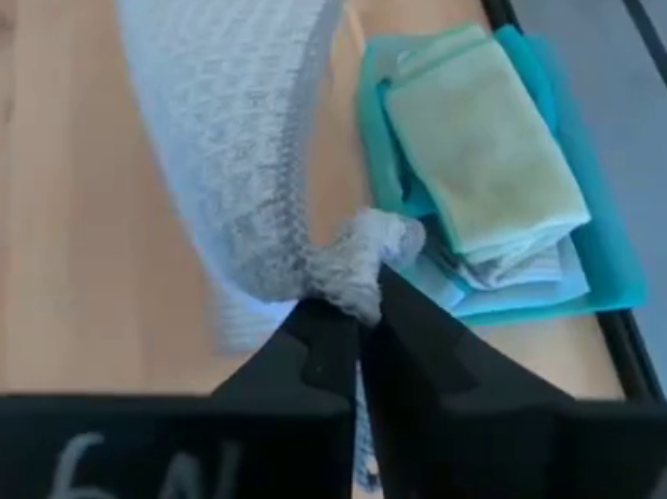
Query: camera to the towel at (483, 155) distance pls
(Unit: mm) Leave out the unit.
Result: 435
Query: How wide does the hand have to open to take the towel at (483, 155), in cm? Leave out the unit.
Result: 10.7
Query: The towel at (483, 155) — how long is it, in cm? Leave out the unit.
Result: 17.4
